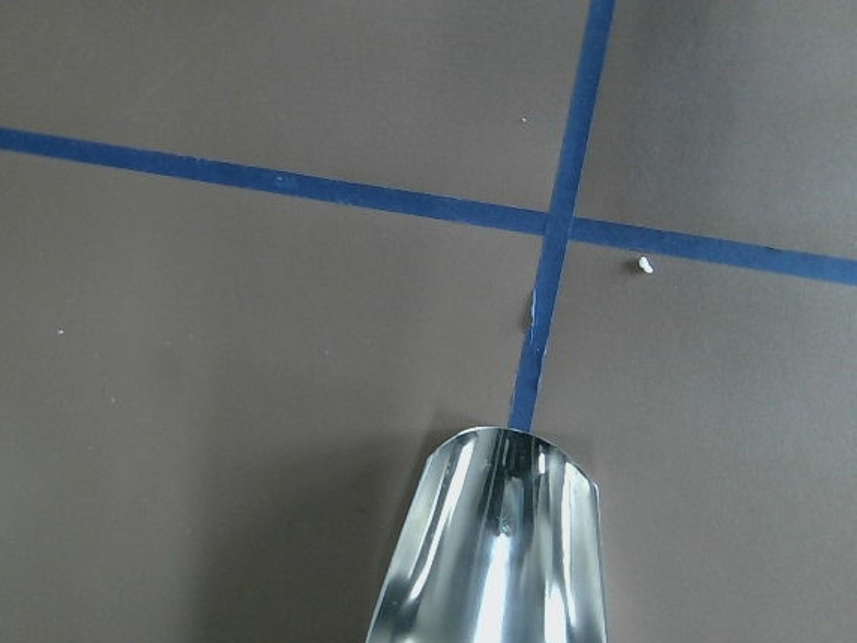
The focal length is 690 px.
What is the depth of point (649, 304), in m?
0.30
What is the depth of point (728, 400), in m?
0.29
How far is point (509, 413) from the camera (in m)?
0.30
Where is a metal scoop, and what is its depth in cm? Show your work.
Location: (488, 631)
Edge pixels: (387, 573), (601, 573)
Size in pixels = 601 − 387 = 214 px
Physical size ≈ 8.9 cm
Distance = focal length × physical size ÷ size in pixels = 690 × 8.9 ÷ 214 = 28.7 cm
